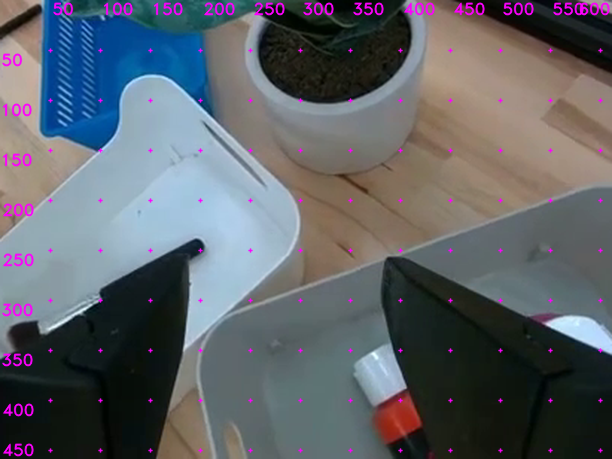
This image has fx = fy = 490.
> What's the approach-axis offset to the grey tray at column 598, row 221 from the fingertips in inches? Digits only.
3.6
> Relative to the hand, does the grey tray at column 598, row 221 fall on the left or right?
right
